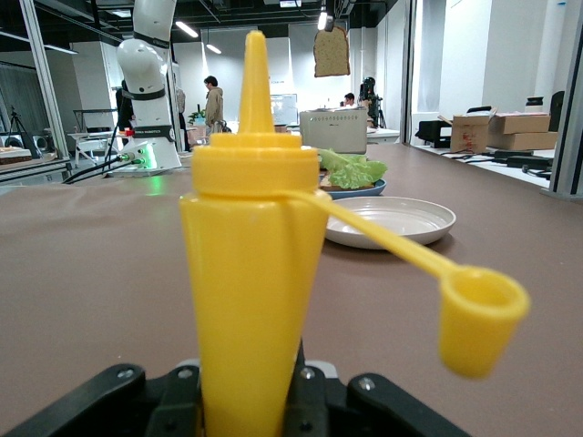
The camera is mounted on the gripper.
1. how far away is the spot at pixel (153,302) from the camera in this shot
It's 33 centimeters away.
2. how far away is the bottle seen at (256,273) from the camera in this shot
It's 9 centimeters away.
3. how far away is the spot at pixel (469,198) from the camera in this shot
It's 66 centimeters away.
